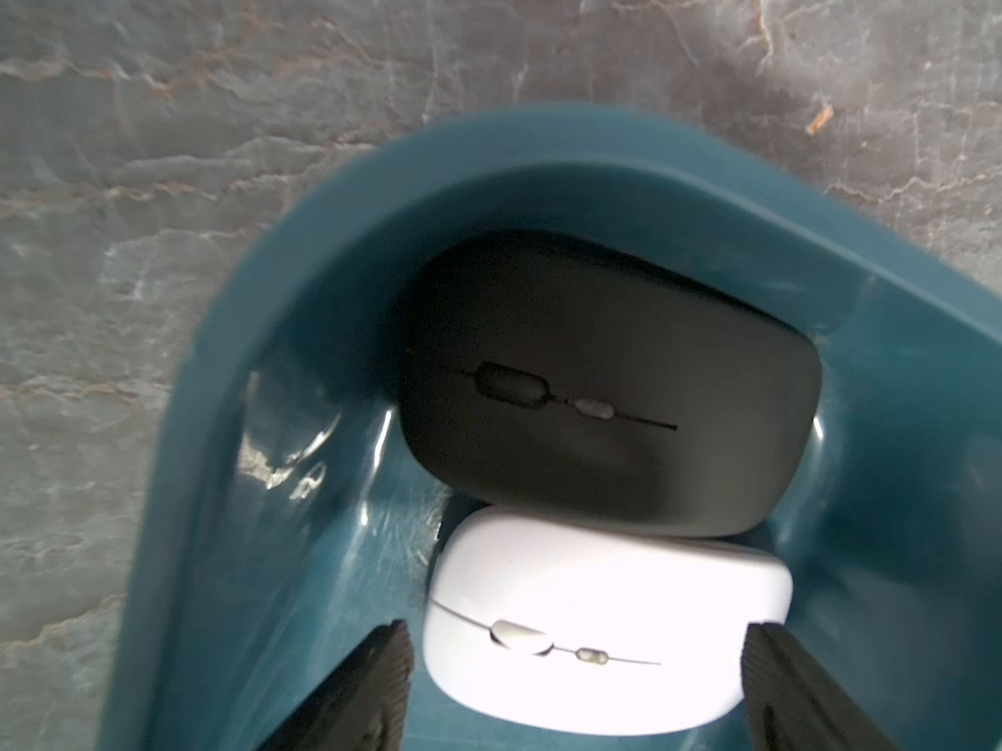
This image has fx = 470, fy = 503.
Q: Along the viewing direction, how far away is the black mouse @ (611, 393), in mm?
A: Approximately 105 mm.
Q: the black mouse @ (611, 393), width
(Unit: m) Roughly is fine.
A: Looks like 0.06 m.
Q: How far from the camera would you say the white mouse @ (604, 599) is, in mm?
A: I'd estimate 118 mm.
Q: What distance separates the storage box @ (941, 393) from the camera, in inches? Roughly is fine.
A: Approximately 4 in.
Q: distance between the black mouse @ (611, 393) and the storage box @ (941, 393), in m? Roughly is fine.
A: Somewhere around 0.07 m.
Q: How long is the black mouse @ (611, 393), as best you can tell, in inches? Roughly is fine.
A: My estimate is 4 in.
